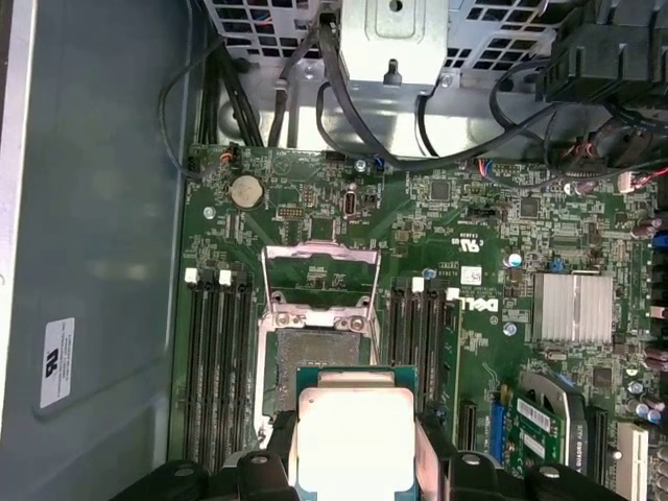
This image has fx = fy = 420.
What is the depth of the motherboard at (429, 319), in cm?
26.8
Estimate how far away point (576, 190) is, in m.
0.27
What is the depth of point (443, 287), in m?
0.25
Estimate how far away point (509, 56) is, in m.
0.26
